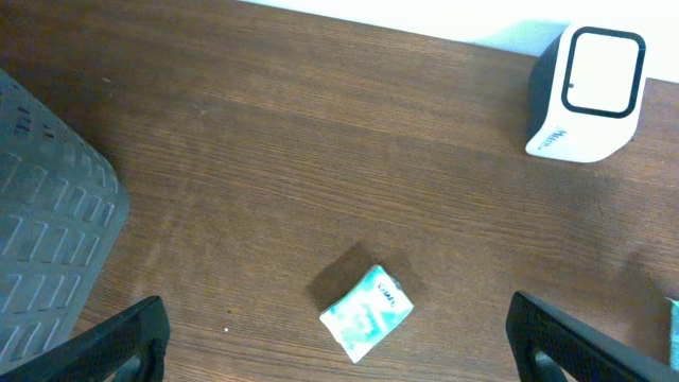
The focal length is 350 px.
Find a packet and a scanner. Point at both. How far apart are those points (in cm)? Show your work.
Packet: pixel (367, 312), depth: about 31.7 cm
Scanner: pixel (588, 93), depth: about 34.7 cm
Difference in the image plane: about 31.0 cm
Depth difference = 34.7 - 31.7 = 3.0 cm
Total distance = sqrt(difference in the image plane^2 + depth difference^2) = sqrt(31.0^2 + 3.0^2) = 31.1 cm
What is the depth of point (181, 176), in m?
0.380
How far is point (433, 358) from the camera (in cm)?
33.5
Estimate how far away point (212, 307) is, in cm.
34.1
